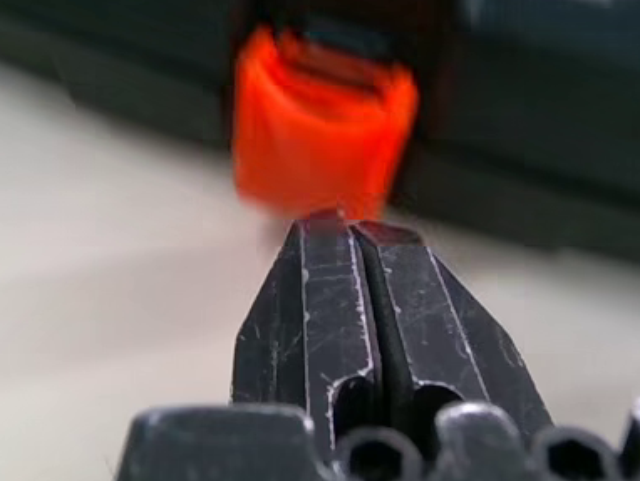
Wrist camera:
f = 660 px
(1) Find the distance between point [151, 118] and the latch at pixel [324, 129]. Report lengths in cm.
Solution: 5.5 cm.
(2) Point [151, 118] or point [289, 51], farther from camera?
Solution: Point [151, 118].
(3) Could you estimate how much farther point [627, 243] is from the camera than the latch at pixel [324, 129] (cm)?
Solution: 2.9 cm.
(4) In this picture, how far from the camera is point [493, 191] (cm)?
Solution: 13.2 cm.
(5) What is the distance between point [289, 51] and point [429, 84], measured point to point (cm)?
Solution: 2.6 cm.
